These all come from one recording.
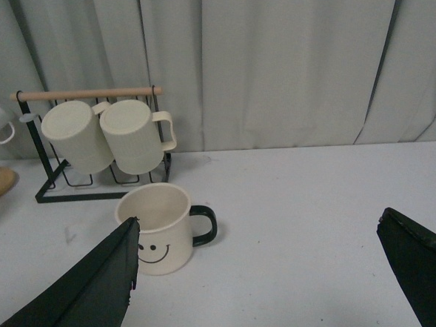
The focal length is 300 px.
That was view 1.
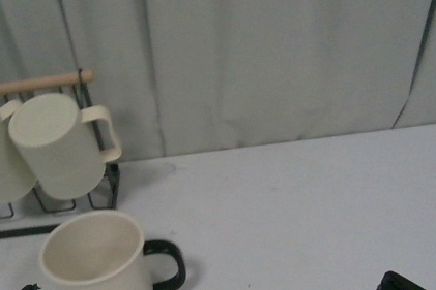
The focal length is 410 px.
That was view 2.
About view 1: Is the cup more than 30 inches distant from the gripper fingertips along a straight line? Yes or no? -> No
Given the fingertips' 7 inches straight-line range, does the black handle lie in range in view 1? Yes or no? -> No
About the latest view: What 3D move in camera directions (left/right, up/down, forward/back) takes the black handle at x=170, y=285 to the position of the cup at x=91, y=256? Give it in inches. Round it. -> 3 inches to the left / 1 inch up / 1 inch forward
